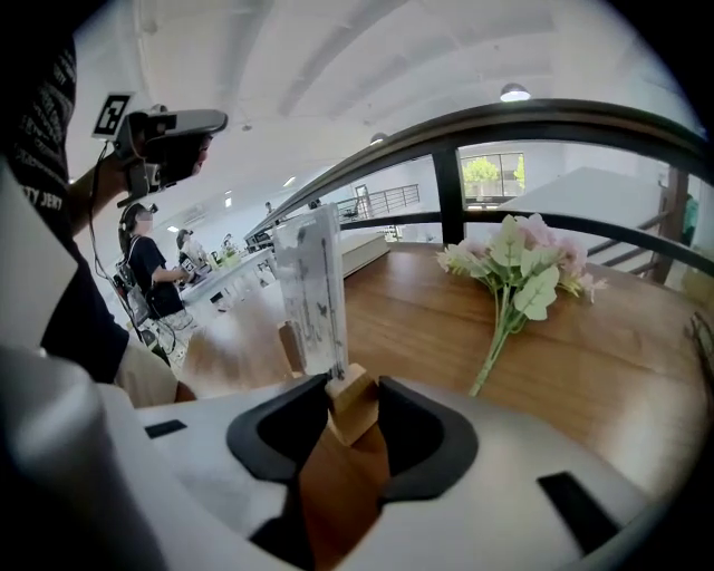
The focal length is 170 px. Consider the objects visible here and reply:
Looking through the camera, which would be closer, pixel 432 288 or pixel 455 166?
pixel 432 288

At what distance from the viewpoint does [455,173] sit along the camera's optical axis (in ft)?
1.02

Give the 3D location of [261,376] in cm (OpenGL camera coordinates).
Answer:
(-11.9, -10.5, -18.0)

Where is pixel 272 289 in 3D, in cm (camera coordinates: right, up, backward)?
(-23.7, 0.6, -44.2)

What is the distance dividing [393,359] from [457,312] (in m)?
0.09

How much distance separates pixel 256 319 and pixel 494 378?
15.09 inches

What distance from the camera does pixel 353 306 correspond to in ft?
0.83

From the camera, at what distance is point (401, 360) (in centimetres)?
14.9

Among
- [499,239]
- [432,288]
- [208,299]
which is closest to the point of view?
[499,239]

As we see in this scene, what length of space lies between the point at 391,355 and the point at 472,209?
0.40 meters

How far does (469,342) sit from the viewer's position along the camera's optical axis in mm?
139

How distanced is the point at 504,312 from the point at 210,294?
129.8 centimetres

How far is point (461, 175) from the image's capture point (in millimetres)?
314

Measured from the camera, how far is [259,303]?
15.04 inches

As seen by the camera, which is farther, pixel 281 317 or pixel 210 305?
pixel 210 305

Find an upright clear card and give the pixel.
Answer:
[312, 292]

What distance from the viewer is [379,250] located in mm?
398

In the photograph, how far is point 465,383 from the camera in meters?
0.11
